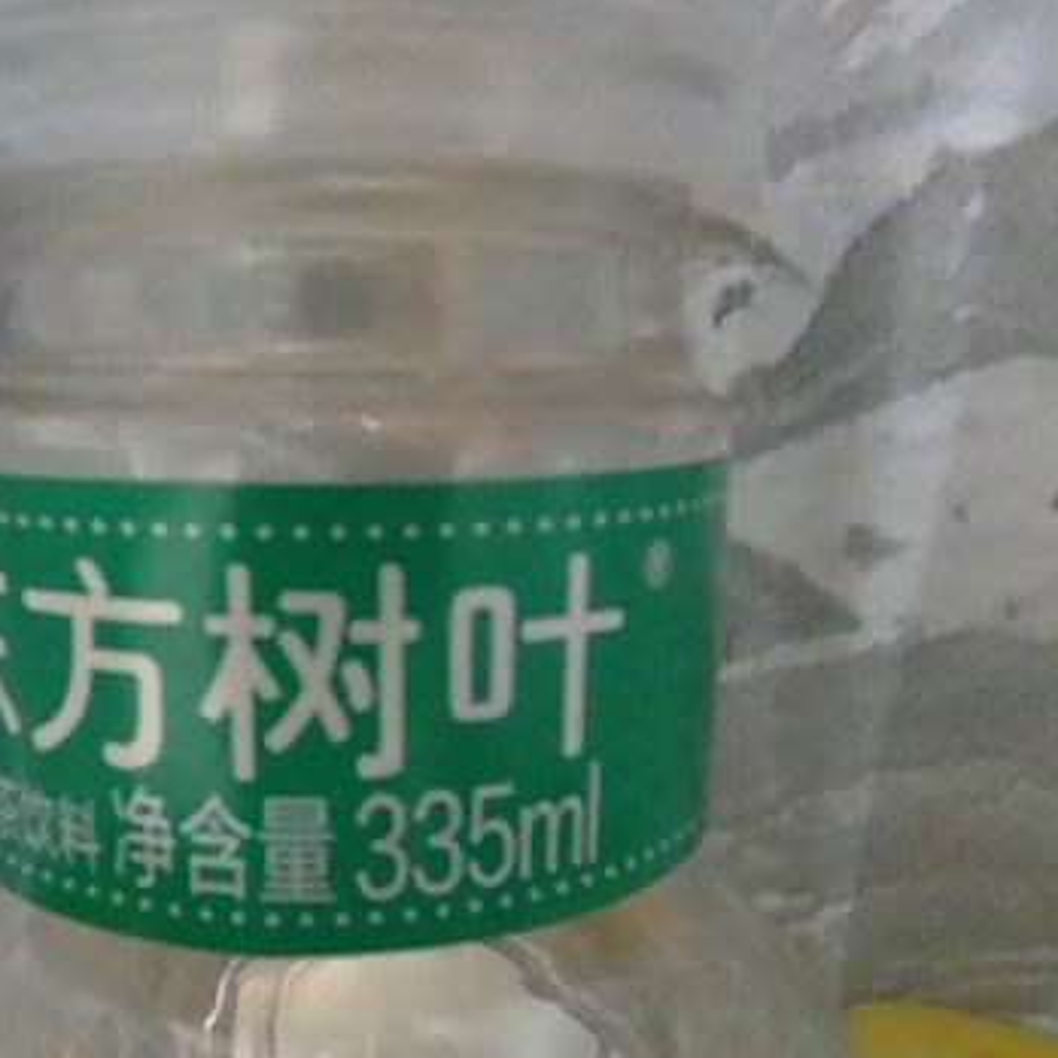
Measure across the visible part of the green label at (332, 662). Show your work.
True size: about 2.6 cm
Edges: (331, 487), (334, 953)
Size in pixels = sqrt((334 - 331)^2 + (953 - 487)^2) = 466 px
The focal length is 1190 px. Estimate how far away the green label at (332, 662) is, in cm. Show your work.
Depth = focal length * true size / size in pixels = 1190 * 2.6 / 466 = 6.6 cm
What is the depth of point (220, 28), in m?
0.064
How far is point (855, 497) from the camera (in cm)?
8.5
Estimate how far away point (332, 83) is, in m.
0.065
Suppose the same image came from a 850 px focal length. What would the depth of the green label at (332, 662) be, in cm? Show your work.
Depth = focal length * true size / size in pixels = 850 * 2.6 / 466 = 4.7 cm
